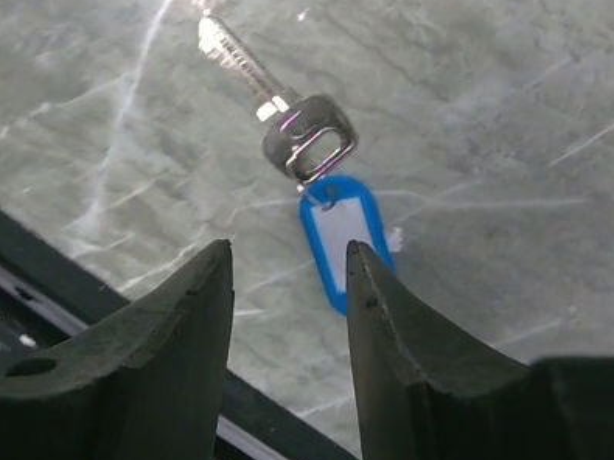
1. The blue key tag left or right of gripper?
right
2. Looking from the bare silver key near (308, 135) in the image, is the blue key tag up or down?
down
3. Would going 1.7 in forward take the gripper's fingertips beyond the blue key tag? Reply YES or NO.
YES
